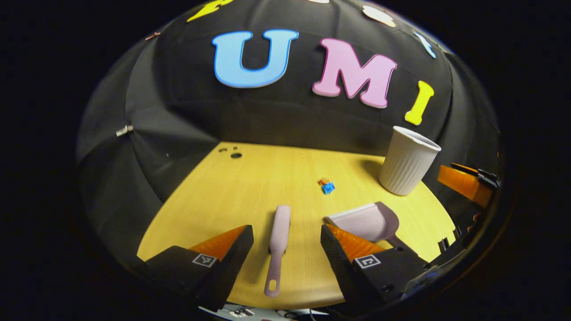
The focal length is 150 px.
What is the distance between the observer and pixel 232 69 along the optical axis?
1.310ft

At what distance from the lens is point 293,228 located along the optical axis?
31.5 cm

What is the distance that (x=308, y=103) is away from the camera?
0.52 m

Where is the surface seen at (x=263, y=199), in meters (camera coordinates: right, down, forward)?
(-0.064, 0.119, 0.406)

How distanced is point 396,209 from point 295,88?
2.038ft

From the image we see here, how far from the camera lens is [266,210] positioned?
0.37 m

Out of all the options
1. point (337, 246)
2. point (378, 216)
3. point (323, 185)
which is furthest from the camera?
point (323, 185)

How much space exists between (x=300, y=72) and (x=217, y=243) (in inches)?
23.07

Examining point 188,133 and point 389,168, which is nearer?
point 389,168

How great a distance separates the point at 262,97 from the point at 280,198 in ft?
1.42

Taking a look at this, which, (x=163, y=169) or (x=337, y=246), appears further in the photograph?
(x=163, y=169)

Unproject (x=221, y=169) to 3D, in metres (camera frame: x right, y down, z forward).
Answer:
(-0.252, 0.027, 0.517)

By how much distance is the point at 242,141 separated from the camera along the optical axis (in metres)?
0.68

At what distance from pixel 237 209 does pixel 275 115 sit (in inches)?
17.11

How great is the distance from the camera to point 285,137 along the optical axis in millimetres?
640

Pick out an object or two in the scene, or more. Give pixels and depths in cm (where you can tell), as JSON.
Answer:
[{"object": "matching dustpan", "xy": [368, 220], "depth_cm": 31.2}, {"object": "ribbed white bin", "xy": [408, 161], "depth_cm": 34.2}, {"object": "wooden desktop", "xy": [250, 187], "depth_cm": 44.8}, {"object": "small pale pink broom", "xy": [278, 243]}]

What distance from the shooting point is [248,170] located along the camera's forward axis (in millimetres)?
523

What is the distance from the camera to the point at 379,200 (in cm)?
39.4
